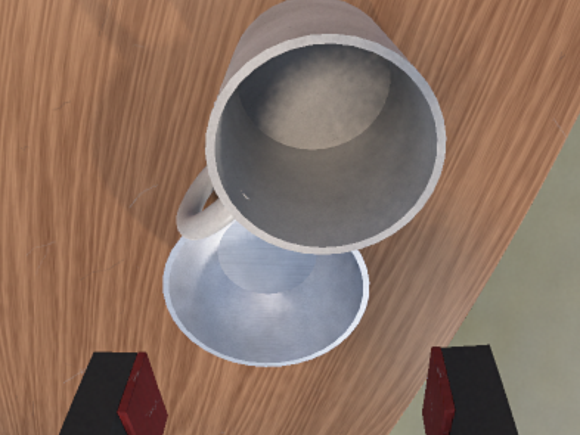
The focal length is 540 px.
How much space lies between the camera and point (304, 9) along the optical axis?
19.6 centimetres

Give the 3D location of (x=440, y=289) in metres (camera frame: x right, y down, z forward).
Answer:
(0.091, 0.043, 0.315)

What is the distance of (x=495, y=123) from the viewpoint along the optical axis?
0.261 meters

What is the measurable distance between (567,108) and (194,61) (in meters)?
0.192

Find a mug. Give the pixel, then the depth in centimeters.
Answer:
[318, 134], 26.0 centimeters

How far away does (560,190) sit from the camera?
0.802 meters

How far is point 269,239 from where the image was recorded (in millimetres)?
188

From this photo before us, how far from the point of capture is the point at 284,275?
30.3 centimetres

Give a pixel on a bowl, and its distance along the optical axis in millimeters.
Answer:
(263,297), 309 millimeters

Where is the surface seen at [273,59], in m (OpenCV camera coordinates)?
(-0.008, -0.072, 0.241)

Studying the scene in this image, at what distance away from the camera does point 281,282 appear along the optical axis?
1.003 feet

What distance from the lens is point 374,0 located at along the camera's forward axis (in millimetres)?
231

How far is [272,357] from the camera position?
0.293 m
